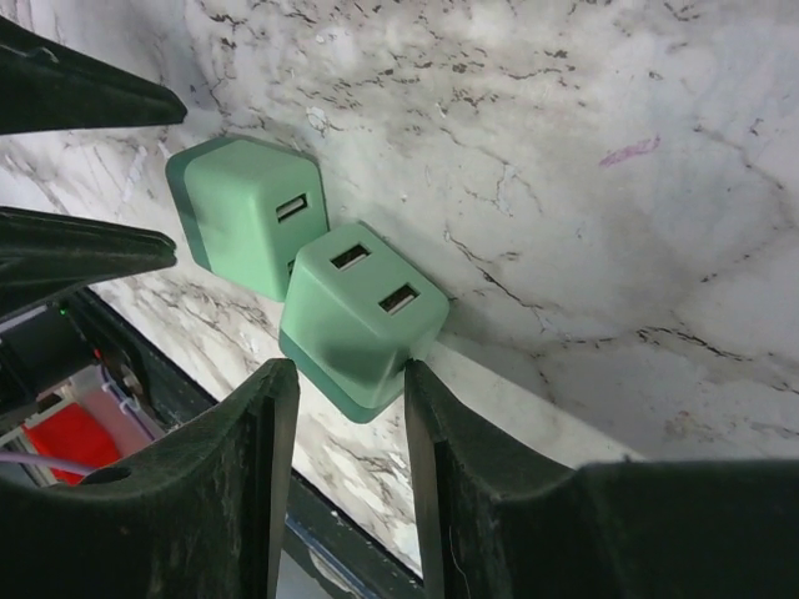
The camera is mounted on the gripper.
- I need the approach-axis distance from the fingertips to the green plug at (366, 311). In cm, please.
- 0.6 cm.
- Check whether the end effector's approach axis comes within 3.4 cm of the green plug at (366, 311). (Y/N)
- Y.
